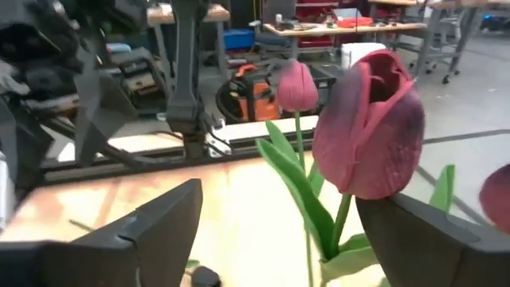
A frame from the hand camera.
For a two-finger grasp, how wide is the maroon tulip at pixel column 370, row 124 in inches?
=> 1.2 inches
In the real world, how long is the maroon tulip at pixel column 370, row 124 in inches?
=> 1.7 inches
